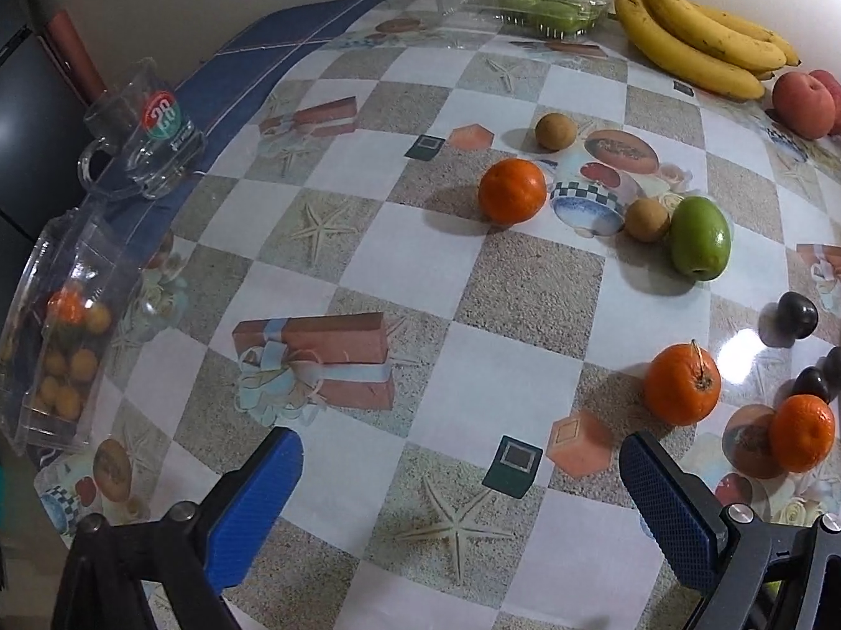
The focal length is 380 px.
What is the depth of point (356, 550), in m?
0.146
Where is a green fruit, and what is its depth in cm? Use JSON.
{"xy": [698, 232], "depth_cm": 16.2}
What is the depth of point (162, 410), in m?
0.179
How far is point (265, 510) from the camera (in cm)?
8.0
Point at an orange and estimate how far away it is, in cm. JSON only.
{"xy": [511, 187], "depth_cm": 18.2}
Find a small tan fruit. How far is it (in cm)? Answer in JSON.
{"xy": [646, 221], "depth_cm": 18.2}
